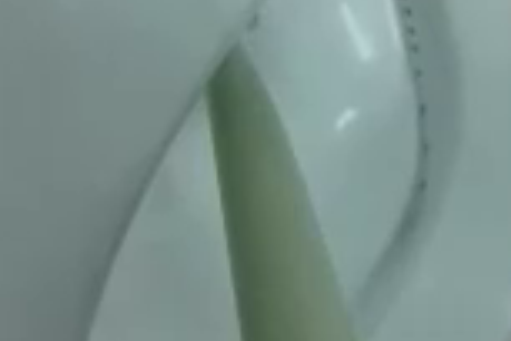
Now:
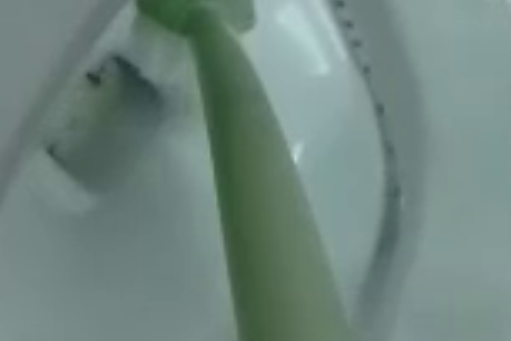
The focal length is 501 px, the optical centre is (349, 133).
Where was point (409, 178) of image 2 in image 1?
[437, 173]
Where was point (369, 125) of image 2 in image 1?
[409, 124]
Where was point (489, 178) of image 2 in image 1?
[507, 179]
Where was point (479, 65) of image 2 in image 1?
out of view
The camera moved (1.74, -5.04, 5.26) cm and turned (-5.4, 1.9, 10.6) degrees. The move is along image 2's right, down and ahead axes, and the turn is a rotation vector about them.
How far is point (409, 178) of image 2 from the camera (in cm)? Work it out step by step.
Same point in image 1: (437, 173)
Lens distortion: small
With the camera's turn undone = (437, 173) rotated by (5.4, -1.9, -10.6) degrees = (421, 111)
Shift in y = 111 − 178 = -67 px
Pixels from centre = 111 − 133 = -22 px
Depth = (focal length × move down − pixels from centre × move ahead) / shift = (501 × (-5.04) − (-22) × 5.26) / (-67) = (-2525.04 − (-115.72)) / (-67) = -2409.32 / (-67) = 36.0 cm
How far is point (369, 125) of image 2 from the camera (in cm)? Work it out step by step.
Same point in image 1: (409, 124)
Lens distortion: small
With the camera's turn undone = (409, 124) rotated by (5.4, -1.9, -10.6) degrees = (386, 67)
Shift in y = 67 − 125 = -58 px
Pixels from centre = 67 − 133 = -66 px
Depth = (focal length × move down − pixels from centre × move ahead) / shift = (501 × (-5.04) − (-66) × 5.26) / (-58) = (-2525.04 − (-347.16)) / (-58) = -2177.88 / (-58) = 37.5 cm
